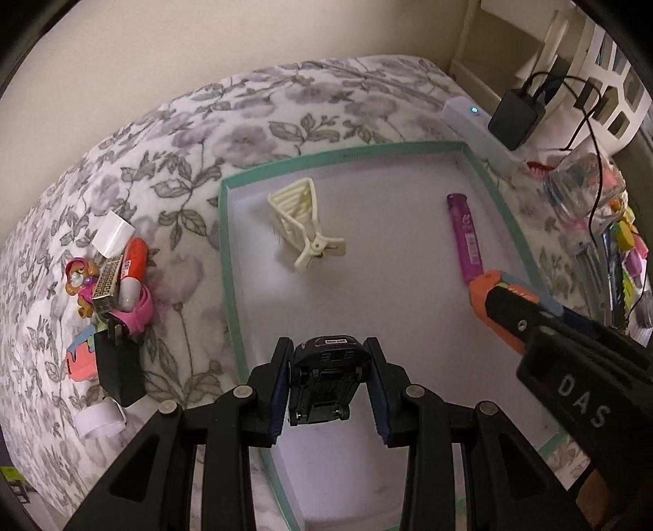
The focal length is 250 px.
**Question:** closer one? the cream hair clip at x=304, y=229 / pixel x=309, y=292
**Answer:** The cream hair clip at x=304, y=229, by the look of it.

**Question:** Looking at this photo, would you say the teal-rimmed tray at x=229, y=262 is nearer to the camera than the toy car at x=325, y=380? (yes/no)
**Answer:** No.

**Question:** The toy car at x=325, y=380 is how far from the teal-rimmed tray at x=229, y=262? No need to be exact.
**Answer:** Straight line: 4 in.

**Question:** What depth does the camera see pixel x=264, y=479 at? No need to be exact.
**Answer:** 5 in from the camera.

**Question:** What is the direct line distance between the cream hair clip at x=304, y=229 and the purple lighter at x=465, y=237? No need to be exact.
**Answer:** I get 5 in.

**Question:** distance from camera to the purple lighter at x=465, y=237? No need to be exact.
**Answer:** Somewhere near 7 in.

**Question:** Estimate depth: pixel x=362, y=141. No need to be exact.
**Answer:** 9 in or so.

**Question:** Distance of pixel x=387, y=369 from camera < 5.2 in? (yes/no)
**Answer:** Yes.

